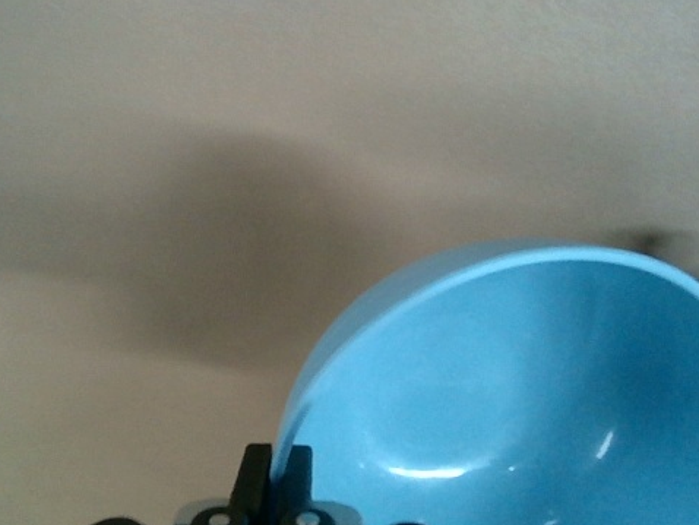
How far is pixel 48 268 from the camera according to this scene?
300mm

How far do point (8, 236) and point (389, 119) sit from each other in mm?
209

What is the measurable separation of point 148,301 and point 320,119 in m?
0.140

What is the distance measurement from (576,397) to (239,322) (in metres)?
0.194

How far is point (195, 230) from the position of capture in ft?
0.981

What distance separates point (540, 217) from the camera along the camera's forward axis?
1.032 ft

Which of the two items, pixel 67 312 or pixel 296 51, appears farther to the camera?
pixel 67 312

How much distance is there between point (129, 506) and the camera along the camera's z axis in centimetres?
37.9

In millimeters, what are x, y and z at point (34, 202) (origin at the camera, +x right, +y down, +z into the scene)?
(-163, -31, 284)

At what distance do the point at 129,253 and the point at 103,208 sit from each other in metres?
0.028

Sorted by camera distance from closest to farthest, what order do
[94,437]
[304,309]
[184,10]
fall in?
[184,10] < [304,309] < [94,437]

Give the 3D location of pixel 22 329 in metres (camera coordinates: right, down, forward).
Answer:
(-0.189, 0.039, 0.314)

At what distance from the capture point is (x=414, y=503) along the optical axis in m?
0.193

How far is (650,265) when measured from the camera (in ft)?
0.446

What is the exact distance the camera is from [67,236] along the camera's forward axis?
0.293m

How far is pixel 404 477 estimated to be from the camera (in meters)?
0.195

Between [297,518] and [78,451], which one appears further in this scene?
[78,451]

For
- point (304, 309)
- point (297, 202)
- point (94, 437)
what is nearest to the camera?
point (297, 202)

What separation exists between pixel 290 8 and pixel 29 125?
0.452 feet

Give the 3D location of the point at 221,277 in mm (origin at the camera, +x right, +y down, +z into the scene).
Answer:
(-71, 8, 311)

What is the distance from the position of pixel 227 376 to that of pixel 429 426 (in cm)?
17.8

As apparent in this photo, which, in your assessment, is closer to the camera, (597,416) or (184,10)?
(597,416)

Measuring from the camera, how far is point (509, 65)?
0.916 feet
